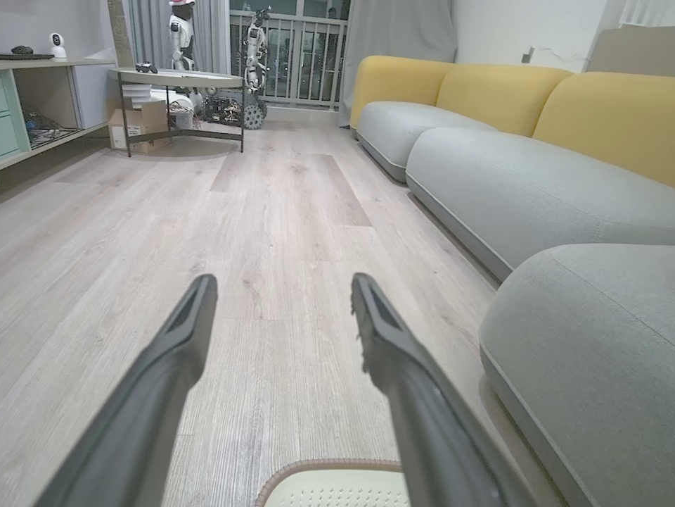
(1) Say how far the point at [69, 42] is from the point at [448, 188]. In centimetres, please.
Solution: ~243.3 centimetres
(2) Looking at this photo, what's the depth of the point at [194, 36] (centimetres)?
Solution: ~296.4 centimetres
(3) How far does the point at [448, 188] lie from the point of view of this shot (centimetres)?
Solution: ~139.6 centimetres
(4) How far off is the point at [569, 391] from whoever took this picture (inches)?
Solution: ~20.5 inches
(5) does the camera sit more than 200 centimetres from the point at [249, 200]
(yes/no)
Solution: no
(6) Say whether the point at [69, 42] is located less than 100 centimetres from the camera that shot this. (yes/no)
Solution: no
